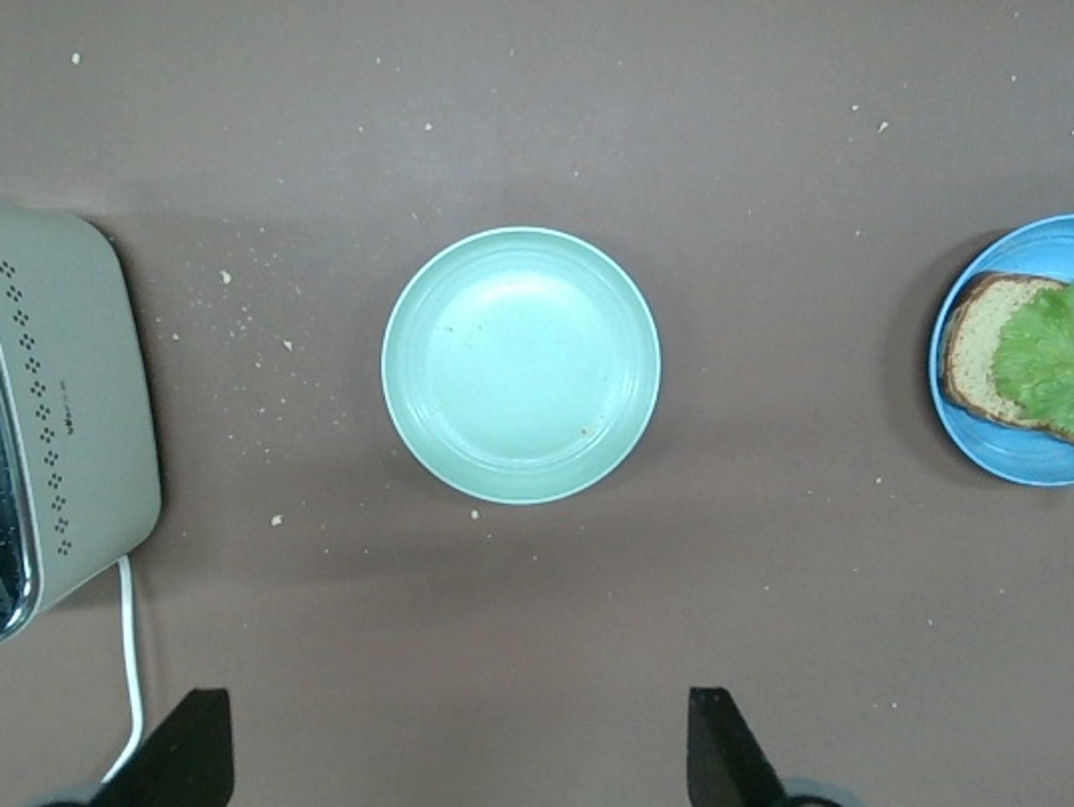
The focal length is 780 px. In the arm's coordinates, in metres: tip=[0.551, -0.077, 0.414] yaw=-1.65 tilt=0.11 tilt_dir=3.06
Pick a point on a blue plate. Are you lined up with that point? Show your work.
Blue plate: pixel (520, 354)
Going straight down, the gripper lands at: (497, 387)
Offset right in the picture ~ 0.016 m
Offset up in the picture ~ 0.024 m
Picture right, in the arm's axes = (cos(yaw), sin(yaw)) = (cos(-1.65), sin(-1.65)) = (-0.079, -0.997)
Picture up, in the arm's axes = (-sin(yaw), cos(yaw)) = (0.997, -0.079)
Move = offset right * picture right + offset up * picture up = 0.016 * (-0.079, -0.997) + 0.024 * (0.997, -0.079) = (0.023, -0.018) m
New position = tip + move = (0.551, -0.077) + (0.023, -0.018) = (0.574, -0.095) m
Distance to move = sqrt(0.023**2 + (-0.018)**2) = 0.029 m
Lined up (within 0.02 m)? 0.029 >= 0.02, so no
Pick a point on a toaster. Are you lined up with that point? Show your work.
Toaster: pixel (10, 432)
Going straight down, the gripper lands at: (497, 387)
Offset right in the picture ~ -0.252 m
Offset up in the picture ~ 0.009 m (measured in the arm's xy plane; from this camera angle, the point appears below the landing spot)
Picture right, in the arm's axes = (cos(yaw), sin(yaw)) = (cos(-1.65), sin(-1.65)) = (-0.079, -0.997)
Picture up, in the arm's axes = (-sin(yaw), cos(yaw)) = (0.997, -0.079)
Move = offset right * picture right + offset up * picture up = -0.252 * (-0.079, -0.997) + 0.009 * (0.997, -0.079) = (0.029, 0.251) m
New position = tip + move = (0.551, -0.077) + (0.029, 0.251) = (0.580, 0.174) m
Distance to move = sqrt(0.029**2 + 0.251**2) = 0.253 m
Lined up (within 0.02 m)? 0.253 >= 0.02, so no
